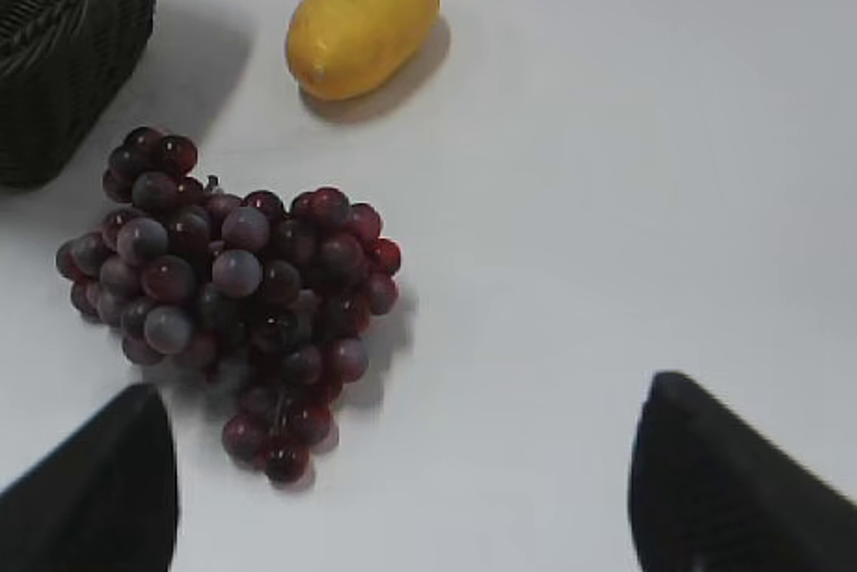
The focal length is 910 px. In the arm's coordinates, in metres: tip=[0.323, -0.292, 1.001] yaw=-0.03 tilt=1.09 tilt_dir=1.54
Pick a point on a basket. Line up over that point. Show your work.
Basket: pixel (25, 110)
Going straight down, the gripper lands: below the picture
Error right in the picture ≈ -0.166 m
Error up in the picture ≈ 0.254 m
Picture right, in the arm's axes = (cos(yaw), sin(yaw)) = (cos(-0.03), sin(-0.03)) = (1.000, -0.030)
Picture up, in the arm's axes = (-sin(yaw), cos(yaw)) = (0.030, 1.000)
Move = error right · picture right + error up · picture up = -0.166 · (1.000, -0.030) + 0.254 · (0.030, 1.000) = (-0.158, 0.259) m
Target = tip + move = (0.323, -0.292) + (-0.158, 0.259) = (0.165, -0.033) m
Distance to move = √((-0.158)² + 0.259²) = 0.303 m
Lined up to begin with (within 0.02 m)? 0.303 ≥ 0.02, so no
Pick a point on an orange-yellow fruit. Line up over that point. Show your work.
Orange-yellow fruit: pixel (360, 27)
Going straight down, the gripper lands: below the picture
Error right in the picture ≈ -0.019 m
Error up in the picture ≈ 0.341 m
Picture right, in the arm's axes = (cos(yaw), sin(yaw)) = (cos(-0.03), sin(-0.03)) = (1.000, -0.030)
Picture up, in the arm's axes = (-sin(yaw), cos(yaw)) = (0.030, 1.000)
Move = error right · picture right + error up · picture up = -0.019 · (1.000, -0.030) + 0.341 · (0.030, 1.000) = (-0.009, 0.342) m
Target = tip + move = (0.323, -0.292) + (-0.009, 0.342) = (0.314, 0.050) m
Distance to move = √((-0.009)² + 0.342²) = 0.342 m
Lined up to begin with (within 0.02 m)? 0.342 ≥ 0.02, so no
